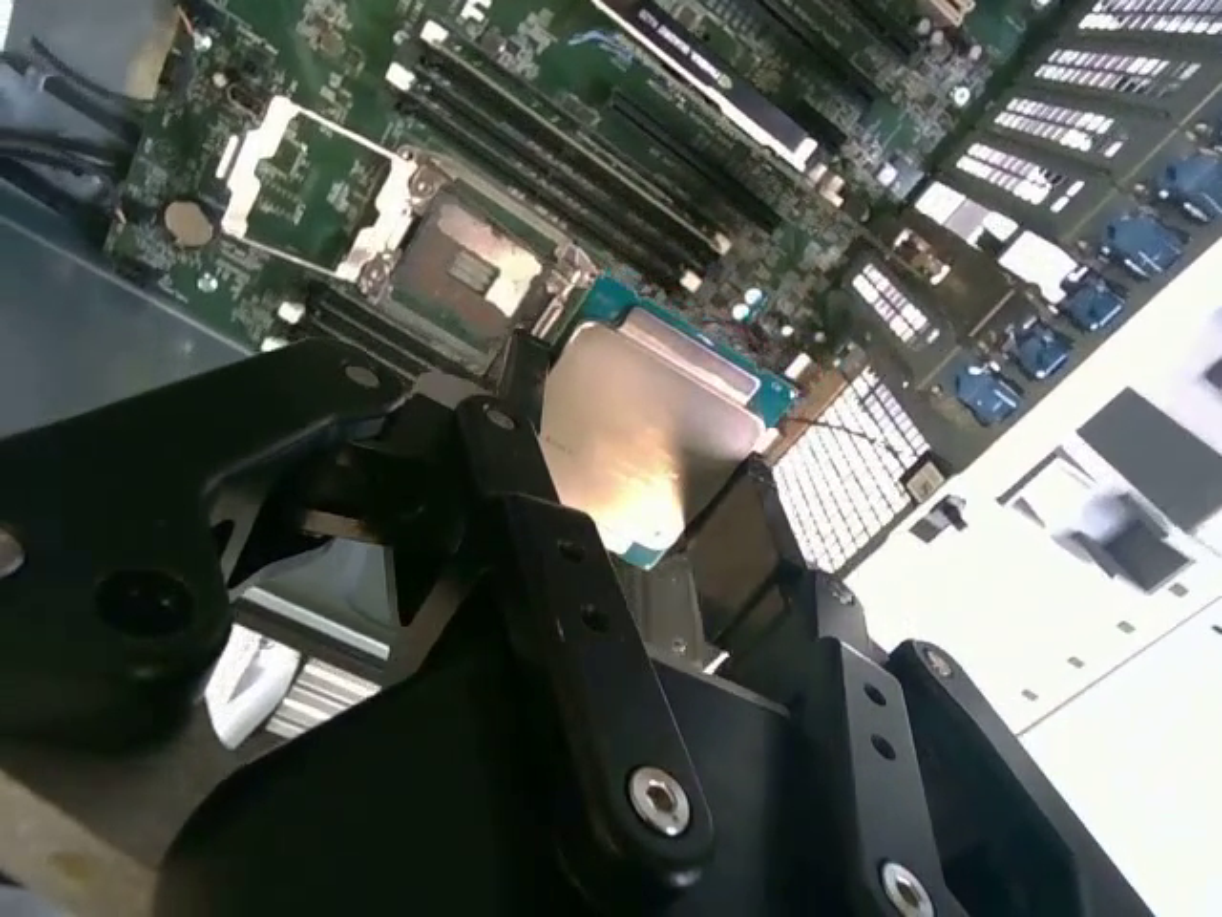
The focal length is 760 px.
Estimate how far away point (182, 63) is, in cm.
30.0
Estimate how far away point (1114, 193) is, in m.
0.228
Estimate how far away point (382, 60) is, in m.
0.300
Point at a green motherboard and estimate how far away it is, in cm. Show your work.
Position in the image: (531, 123)
Edge pixels: (125, 187), (913, 187)
Size in pixels = 913 - 125 = 788 px
Real size ≈ 34.4 cm
Distance from the camera = focal length × real size / size in pixels = 760 × 34.4 / 788 = 33.2 cm
